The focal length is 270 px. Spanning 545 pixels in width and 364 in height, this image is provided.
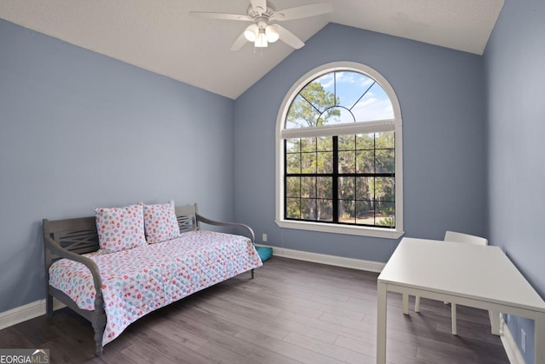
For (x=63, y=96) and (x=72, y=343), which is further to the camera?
(x=63, y=96)

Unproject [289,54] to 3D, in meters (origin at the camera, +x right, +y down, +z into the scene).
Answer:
(0.26, -1.98, 4.19)

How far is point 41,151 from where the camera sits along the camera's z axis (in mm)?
2491

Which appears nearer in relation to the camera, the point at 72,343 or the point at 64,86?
the point at 72,343

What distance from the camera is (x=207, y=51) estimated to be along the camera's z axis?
3.49 metres

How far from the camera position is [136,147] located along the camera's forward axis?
130 inches

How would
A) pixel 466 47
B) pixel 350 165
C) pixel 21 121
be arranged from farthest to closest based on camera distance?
pixel 350 165
pixel 466 47
pixel 21 121

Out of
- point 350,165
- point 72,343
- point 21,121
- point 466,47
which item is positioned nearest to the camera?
point 72,343

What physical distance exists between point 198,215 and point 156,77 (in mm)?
1934

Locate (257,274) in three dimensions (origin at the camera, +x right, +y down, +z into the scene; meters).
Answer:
(-0.20, 1.19, 3.46)

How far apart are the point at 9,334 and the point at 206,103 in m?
3.38

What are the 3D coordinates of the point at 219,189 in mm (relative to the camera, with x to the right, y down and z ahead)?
(-873, 130, 4489)

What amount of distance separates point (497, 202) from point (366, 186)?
1.53 meters

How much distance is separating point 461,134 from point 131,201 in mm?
3883

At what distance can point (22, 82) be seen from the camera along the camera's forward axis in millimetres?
2387

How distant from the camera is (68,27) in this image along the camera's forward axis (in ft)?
8.32

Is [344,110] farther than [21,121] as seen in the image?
Yes

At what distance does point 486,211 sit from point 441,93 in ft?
4.57

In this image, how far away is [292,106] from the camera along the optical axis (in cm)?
431

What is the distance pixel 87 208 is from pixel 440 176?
12.9ft

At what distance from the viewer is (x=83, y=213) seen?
280 cm

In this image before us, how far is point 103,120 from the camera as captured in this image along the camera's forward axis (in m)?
2.97

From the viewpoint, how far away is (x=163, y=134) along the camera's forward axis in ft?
11.8
